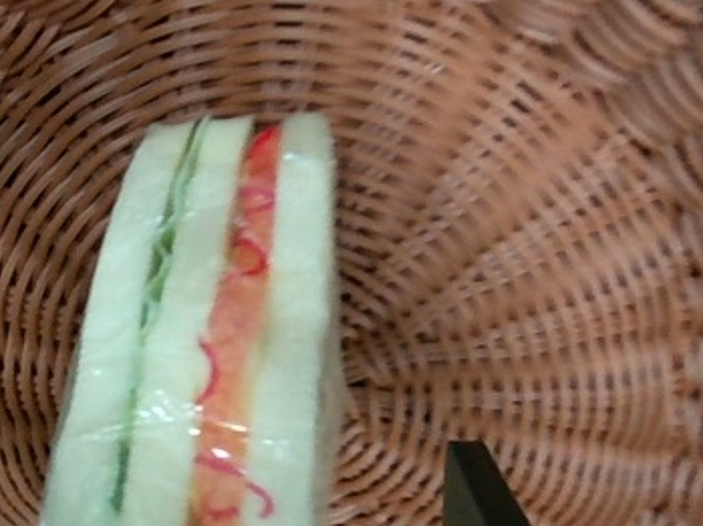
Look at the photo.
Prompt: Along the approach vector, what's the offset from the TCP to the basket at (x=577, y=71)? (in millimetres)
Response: 40 millimetres.

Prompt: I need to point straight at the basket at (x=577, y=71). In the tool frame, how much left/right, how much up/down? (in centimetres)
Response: Move the gripper 8.5 centimetres right and 7.9 centimetres up.

